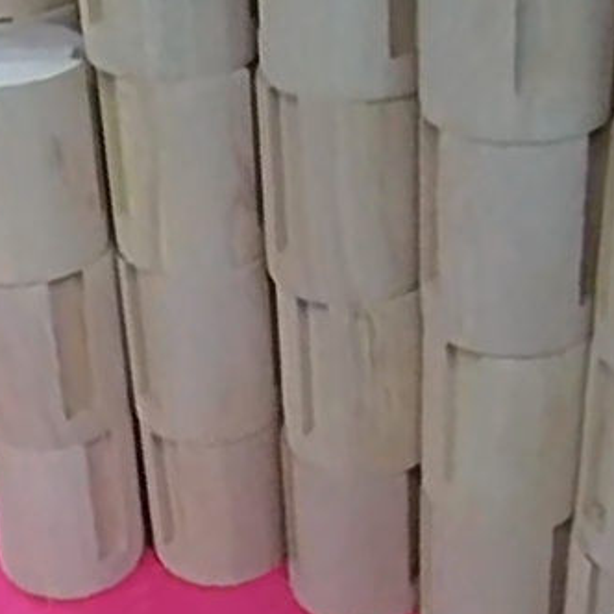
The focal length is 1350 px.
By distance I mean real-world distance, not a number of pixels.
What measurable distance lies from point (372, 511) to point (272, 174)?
0.18m

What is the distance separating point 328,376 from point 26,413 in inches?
6.04

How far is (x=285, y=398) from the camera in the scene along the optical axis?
0.67 meters

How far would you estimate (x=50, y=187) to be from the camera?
61.3 centimetres

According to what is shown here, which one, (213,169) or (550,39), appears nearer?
(550,39)

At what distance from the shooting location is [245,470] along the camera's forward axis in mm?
699

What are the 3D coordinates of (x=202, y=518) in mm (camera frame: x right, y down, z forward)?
(-55, 111, 712)

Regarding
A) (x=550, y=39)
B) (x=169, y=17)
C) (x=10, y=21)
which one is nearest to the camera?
(x=550, y=39)

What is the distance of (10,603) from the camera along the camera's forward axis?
0.73 meters

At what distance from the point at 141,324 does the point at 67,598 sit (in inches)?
6.42

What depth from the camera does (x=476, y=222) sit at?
1.764 feet

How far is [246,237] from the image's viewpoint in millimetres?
629

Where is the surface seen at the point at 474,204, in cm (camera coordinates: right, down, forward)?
(6.7, -4.1, 53.4)

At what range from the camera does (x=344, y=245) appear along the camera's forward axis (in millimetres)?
583

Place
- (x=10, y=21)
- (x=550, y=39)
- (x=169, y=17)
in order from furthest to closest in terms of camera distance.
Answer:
1. (x=10, y=21)
2. (x=169, y=17)
3. (x=550, y=39)

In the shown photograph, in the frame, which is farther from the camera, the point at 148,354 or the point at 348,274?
the point at 148,354

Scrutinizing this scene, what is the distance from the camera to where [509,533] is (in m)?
0.63

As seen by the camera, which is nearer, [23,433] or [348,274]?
[348,274]

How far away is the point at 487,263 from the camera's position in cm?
54.3

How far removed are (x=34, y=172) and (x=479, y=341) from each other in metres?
0.21

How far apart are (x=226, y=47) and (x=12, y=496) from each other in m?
0.27

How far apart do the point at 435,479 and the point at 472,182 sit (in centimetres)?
16.3

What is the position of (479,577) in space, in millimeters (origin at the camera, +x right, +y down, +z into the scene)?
(83, 130, 646)
